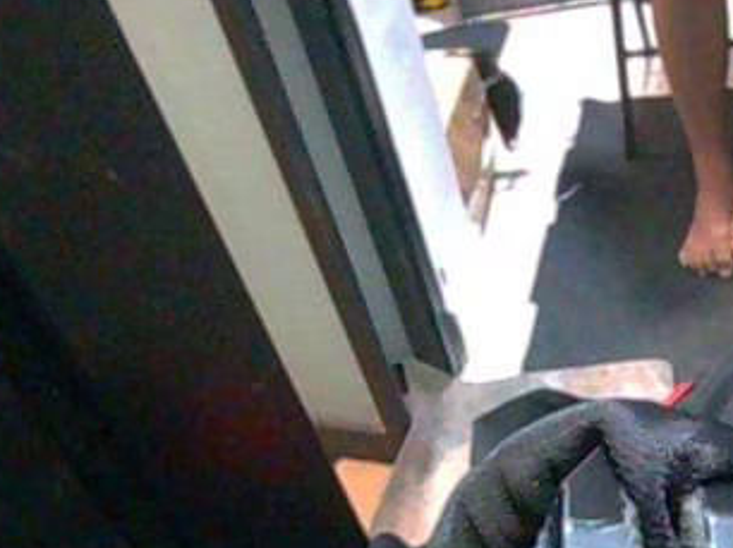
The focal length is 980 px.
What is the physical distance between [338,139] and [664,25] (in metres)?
0.553

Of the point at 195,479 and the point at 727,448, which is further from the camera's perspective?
the point at 195,479

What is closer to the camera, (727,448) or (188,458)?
(727,448)

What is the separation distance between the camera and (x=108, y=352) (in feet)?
0.990

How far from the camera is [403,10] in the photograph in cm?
124.0

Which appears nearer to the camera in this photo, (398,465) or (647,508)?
(647,508)

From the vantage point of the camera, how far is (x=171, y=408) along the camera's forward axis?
326mm

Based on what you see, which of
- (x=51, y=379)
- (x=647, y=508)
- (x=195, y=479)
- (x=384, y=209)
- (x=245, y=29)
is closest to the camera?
(x=647, y=508)

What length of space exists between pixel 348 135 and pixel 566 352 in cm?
42.6

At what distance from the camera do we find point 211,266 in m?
0.360

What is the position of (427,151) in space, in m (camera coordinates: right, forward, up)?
(0.081, 1.281, 0.156)

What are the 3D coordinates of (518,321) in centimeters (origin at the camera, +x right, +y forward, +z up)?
(21.6, 137.9, -6.9)

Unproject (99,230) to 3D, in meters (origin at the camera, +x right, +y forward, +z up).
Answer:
(-0.077, 0.307, 0.012)

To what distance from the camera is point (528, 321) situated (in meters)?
1.374

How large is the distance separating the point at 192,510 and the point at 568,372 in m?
0.983

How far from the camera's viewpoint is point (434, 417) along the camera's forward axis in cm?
124.3

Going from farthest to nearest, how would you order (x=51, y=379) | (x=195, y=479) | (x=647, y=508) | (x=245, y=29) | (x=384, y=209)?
1. (x=384, y=209)
2. (x=245, y=29)
3. (x=195, y=479)
4. (x=51, y=379)
5. (x=647, y=508)

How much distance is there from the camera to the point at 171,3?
956mm

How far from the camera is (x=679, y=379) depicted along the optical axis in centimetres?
119.2

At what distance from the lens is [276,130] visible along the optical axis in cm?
97.1

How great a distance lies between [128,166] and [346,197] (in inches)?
31.95

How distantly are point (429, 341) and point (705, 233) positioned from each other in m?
0.438

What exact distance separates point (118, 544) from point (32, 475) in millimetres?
35
